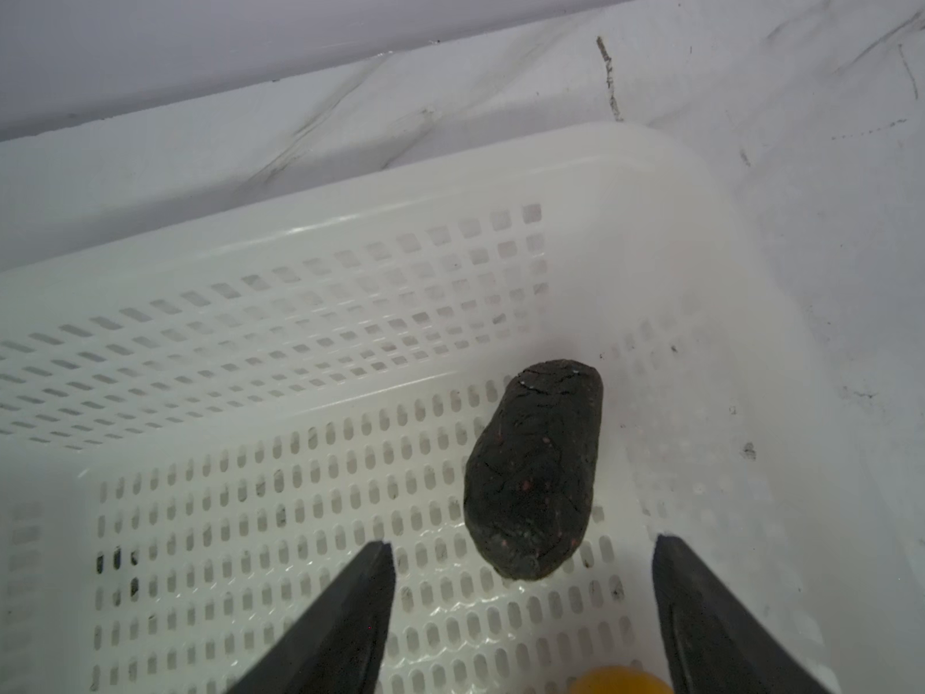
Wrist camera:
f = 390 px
[request] What horizontal-and-vertical displacement aligns the gripper with the basket located at (x=391, y=187)?
[reply] left: 1.5 inches, up: 2.8 inches
